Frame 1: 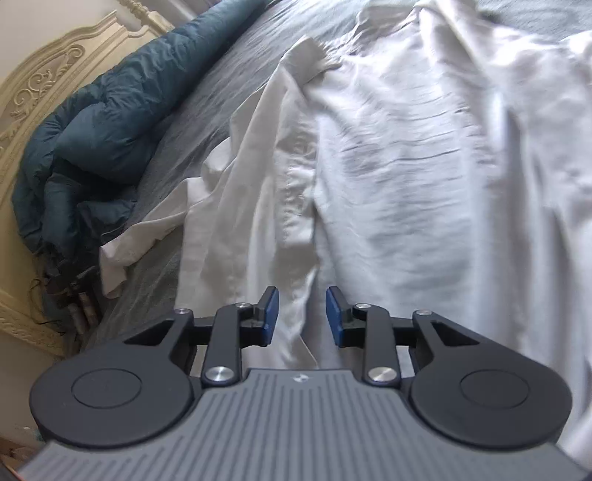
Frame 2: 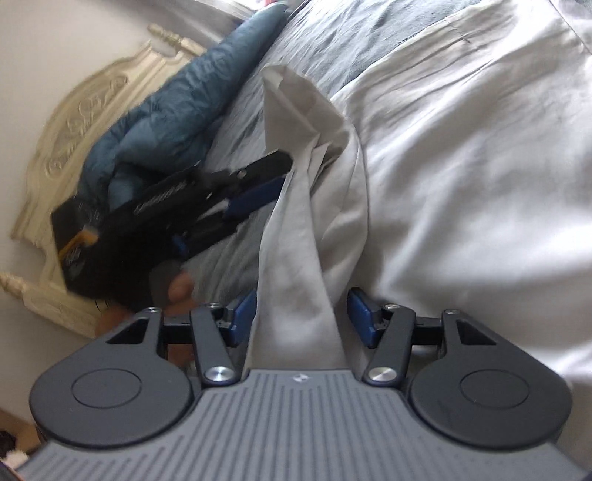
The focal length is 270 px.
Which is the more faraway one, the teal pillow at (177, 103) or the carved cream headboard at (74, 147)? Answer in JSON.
{"value": "carved cream headboard"}
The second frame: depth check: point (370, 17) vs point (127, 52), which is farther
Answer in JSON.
{"value": "point (127, 52)"}
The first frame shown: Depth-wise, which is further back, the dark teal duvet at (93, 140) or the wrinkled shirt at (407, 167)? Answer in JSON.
{"value": "dark teal duvet"}
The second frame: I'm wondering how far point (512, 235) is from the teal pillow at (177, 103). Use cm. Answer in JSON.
{"value_cm": 101.1}
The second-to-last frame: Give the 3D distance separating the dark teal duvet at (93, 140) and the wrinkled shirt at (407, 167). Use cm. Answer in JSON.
{"value_cm": 80.2}
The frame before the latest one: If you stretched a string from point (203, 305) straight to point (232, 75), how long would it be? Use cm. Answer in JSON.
{"value_cm": 59.3}
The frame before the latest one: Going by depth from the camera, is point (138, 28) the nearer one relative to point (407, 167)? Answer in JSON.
{"value": false}
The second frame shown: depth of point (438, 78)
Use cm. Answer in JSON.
{"value_cm": 15.9}
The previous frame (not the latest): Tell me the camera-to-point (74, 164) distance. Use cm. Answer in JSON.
{"value_cm": 59.2}
